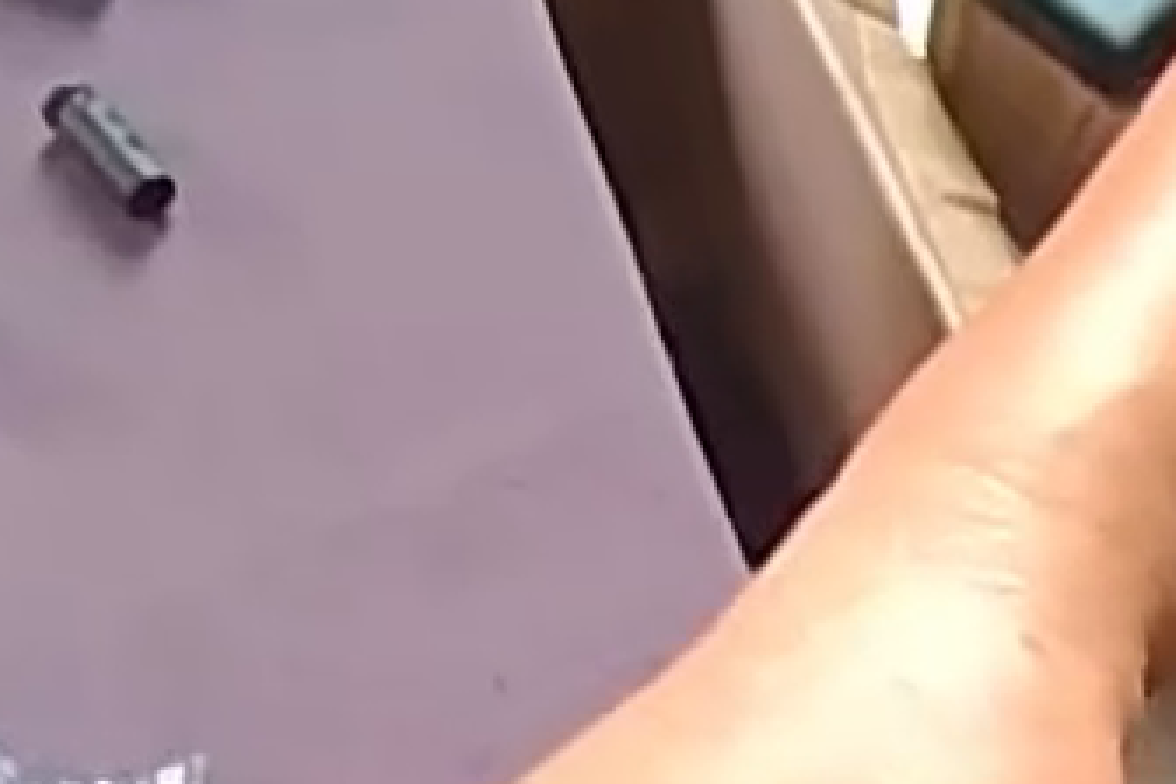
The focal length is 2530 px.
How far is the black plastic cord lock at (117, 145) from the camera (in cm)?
38.9
